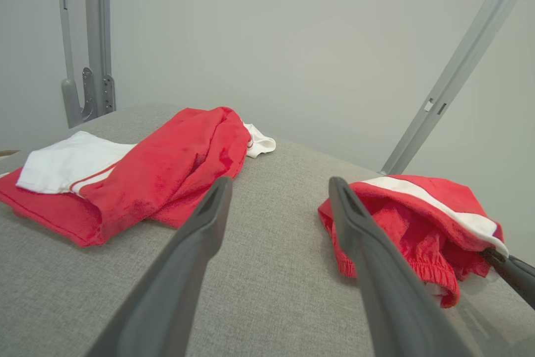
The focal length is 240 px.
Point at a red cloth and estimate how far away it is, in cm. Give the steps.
Position in the image: (157, 184)
Endpoints: (35, 220), (246, 145)
Apparent span = sqrt((246 - 35)^2 + (220 - 145)^2) = 224 px
Actual span: about 22.7 cm
Distance from the camera = focal length * actual span / apparent span = 240 * 22.7 / 224 = 24.3 cm
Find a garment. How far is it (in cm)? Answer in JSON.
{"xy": [426, 210], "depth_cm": 21.9}
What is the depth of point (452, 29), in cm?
59.2
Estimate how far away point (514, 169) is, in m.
0.746
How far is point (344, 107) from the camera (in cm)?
74.1
